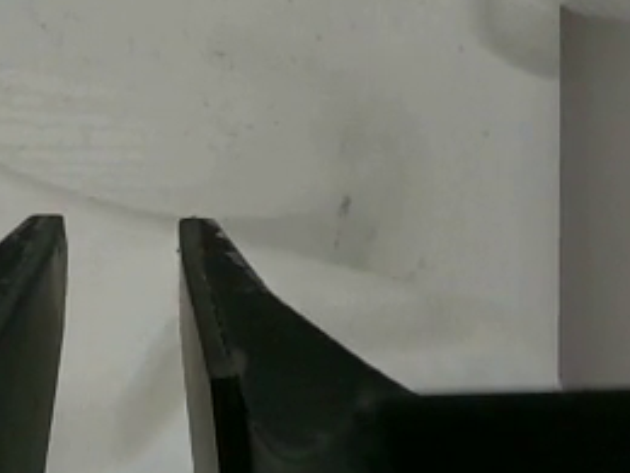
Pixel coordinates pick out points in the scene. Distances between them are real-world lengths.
measured distance the point at 32,338 to the point at 231,311 = 3.4 cm
measured distance the point at 161,18 to the point at 517,294 = 42.3 cm
measured distance the point at 449,71 to the point at 258,23 = 20.6 cm
the point at 258,23 depth from viewpoint = 34.9 cm
